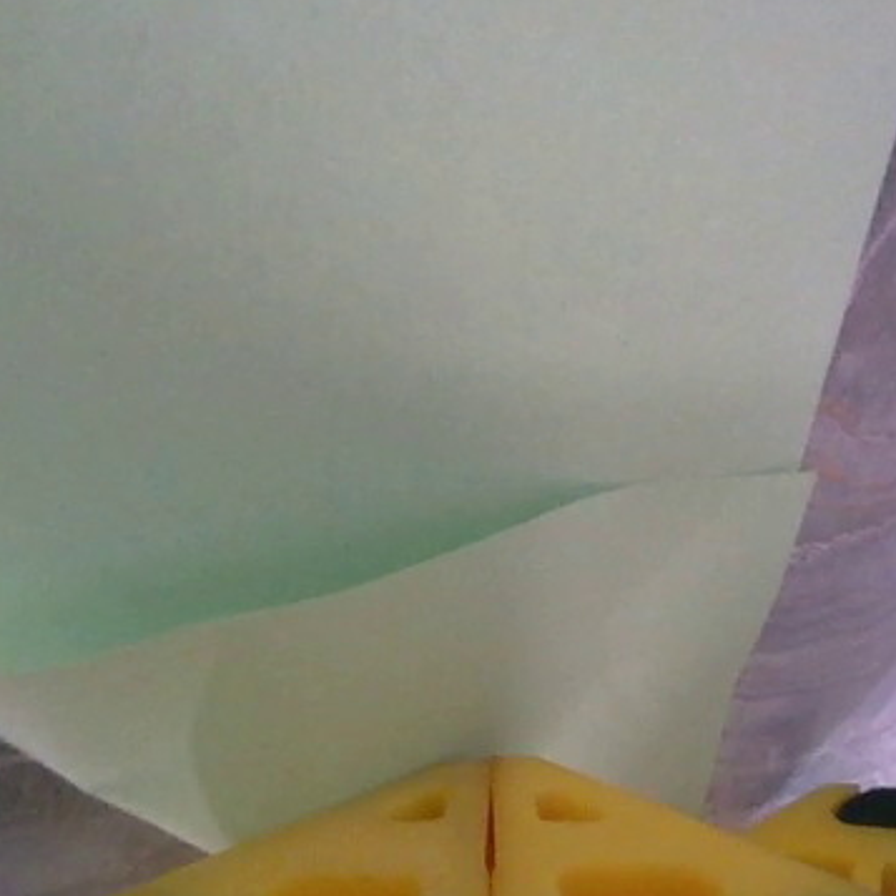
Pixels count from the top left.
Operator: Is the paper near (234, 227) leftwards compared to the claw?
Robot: Yes.
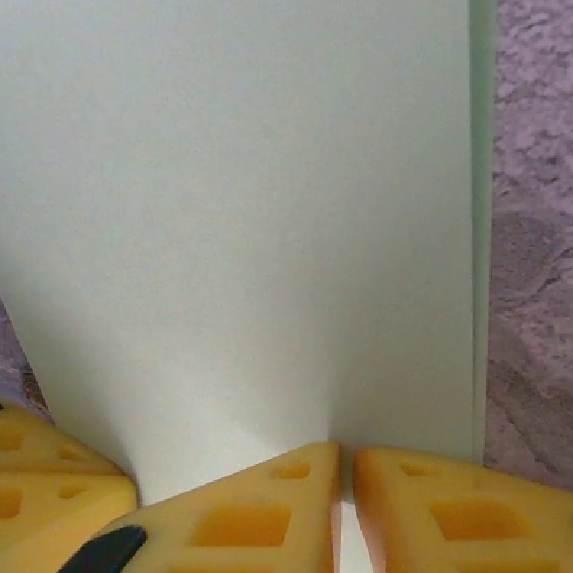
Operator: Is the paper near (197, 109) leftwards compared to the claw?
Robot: Yes.
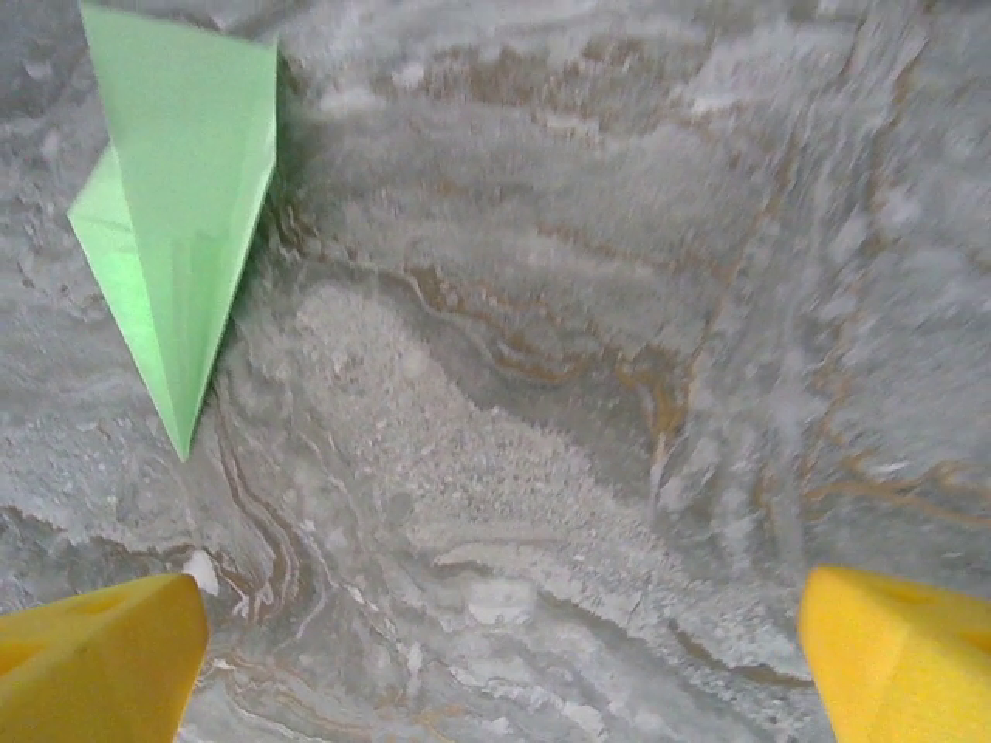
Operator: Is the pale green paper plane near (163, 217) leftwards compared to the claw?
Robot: Yes.
